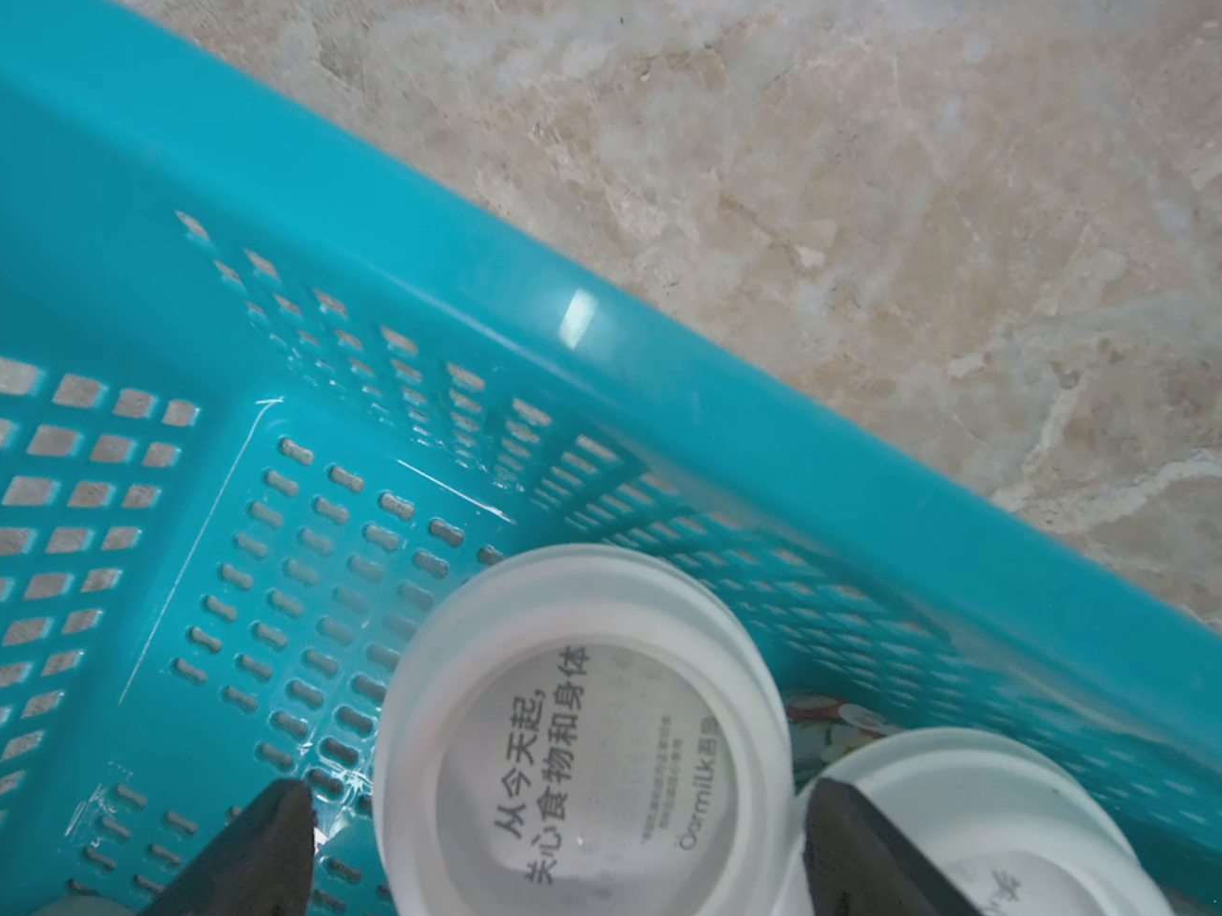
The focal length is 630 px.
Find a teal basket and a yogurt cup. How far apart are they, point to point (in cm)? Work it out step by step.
Teal basket: at (136, 391), depth ≈ 15.1 cm
Yogurt cup: at (582, 769), depth ≈ 10.1 cm
Gap across the image ≈ 12.0 cm
Depth gap = 15.1 - 10.1 = 5.0 cm
Total distance = sqrt(gap across the image^2 + depth gap^2) = sqrt(12.0^2 + 5.0^2) = 13.0 cm
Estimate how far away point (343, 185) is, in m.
0.073
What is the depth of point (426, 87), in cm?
18.3
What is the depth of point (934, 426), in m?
0.188
